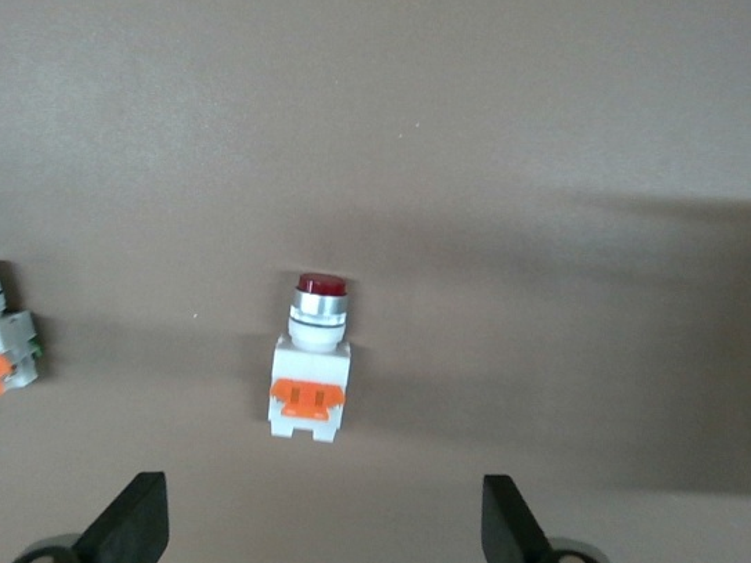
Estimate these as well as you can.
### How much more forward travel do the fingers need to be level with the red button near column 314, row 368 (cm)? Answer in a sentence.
The along-axis distance from the fingertips to the red button near column 314, row 368 works out to 9.8cm.

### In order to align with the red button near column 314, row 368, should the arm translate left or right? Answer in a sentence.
The side of the gripper that the red button near column 314, row 368 is on is the left.

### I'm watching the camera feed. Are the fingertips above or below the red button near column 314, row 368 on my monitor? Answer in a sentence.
The fingertips appear below the red button near column 314, row 368 in the picture.

